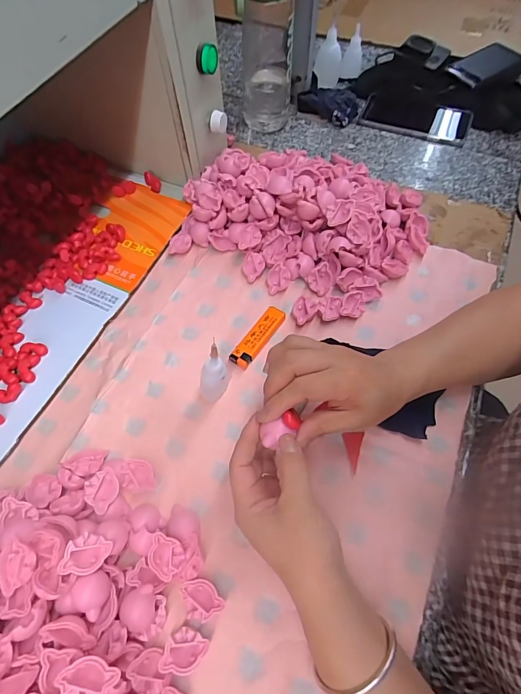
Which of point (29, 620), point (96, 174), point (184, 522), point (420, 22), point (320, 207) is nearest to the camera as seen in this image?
point (29, 620)

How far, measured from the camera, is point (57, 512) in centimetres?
29.1

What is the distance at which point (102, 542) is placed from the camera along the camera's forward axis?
27.8 cm

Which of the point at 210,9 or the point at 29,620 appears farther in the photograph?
the point at 210,9

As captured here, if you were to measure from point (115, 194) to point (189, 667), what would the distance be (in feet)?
1.734

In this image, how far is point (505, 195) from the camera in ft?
1.709

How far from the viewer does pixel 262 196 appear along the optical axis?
43.8 cm

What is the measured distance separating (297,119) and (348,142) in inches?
3.83

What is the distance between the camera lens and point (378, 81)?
24.57 inches

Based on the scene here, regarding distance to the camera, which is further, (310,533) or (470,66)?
(470,66)

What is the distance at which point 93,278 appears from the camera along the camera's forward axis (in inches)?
17.31

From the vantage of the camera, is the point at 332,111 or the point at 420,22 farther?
the point at 420,22

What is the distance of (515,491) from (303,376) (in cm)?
16.6

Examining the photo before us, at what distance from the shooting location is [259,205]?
0.434 metres

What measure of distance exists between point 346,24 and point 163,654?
0.995m

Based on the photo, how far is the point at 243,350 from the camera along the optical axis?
40.0 cm

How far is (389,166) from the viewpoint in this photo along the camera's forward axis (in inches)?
21.92

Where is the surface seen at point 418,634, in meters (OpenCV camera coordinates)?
(0.124, 0.228, 0.292)

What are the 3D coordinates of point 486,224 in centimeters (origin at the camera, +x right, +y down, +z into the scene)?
(28.7, -15.6, 49.2)

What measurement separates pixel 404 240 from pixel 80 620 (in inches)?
19.26

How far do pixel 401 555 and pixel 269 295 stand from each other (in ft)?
0.955

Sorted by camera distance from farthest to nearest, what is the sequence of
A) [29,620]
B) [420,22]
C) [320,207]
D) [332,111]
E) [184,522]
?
[420,22]
[332,111]
[320,207]
[184,522]
[29,620]

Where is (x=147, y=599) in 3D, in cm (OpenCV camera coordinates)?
(-8.8, 19.7, 27.9)
